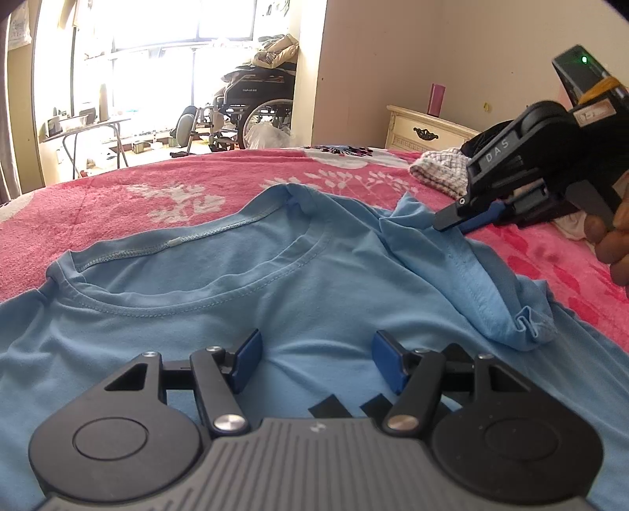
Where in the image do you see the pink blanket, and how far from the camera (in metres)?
[157, 188], 0.279 metres

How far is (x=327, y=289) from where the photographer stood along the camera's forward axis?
0.181 metres

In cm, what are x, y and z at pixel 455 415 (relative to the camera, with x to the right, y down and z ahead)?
(3.3, 3.5, 5.8)

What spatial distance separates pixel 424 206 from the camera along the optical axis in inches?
9.85

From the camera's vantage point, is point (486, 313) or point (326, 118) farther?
point (326, 118)

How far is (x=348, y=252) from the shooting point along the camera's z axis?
216 mm

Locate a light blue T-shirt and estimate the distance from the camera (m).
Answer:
(274,283), 0.180 m

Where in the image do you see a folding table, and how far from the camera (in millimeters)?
[86, 125], 1105 millimeters

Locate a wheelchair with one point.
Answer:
(256, 105)

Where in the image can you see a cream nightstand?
(420, 130)

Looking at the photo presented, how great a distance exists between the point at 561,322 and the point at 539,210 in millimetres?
93

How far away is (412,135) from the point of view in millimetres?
1230

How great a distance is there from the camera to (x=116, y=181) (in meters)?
0.292

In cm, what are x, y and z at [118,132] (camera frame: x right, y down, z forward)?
(-125.0, -85.1, 138.3)

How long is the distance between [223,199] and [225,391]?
9.04 inches

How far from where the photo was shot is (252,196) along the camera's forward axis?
0.279m

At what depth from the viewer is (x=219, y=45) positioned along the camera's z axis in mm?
2070

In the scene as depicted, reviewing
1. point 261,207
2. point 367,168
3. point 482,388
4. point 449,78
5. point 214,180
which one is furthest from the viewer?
point 449,78

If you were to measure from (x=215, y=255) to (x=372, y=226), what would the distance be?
130 mm

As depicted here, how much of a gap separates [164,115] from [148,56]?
654mm

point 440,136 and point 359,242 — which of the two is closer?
point 359,242

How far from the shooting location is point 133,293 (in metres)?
0.156
